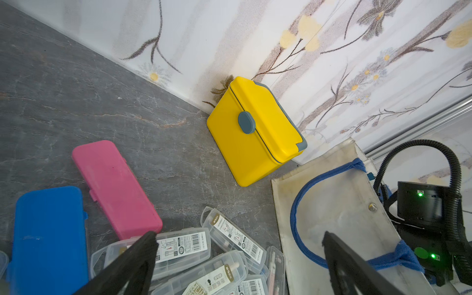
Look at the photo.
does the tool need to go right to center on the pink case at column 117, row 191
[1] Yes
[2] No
2
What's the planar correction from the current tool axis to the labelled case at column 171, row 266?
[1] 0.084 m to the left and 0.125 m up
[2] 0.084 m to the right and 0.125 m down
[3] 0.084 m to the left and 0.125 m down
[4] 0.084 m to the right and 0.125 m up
3
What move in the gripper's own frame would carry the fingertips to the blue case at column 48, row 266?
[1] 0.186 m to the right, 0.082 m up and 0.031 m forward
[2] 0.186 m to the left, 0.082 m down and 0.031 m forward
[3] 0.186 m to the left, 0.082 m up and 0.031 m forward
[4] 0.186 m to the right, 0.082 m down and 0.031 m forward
2
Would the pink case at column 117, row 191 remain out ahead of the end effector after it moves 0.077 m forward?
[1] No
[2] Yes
2
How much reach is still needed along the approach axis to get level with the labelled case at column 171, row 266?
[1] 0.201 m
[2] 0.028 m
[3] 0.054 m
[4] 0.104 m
3
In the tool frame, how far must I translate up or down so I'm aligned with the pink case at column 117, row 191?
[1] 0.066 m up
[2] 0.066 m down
2
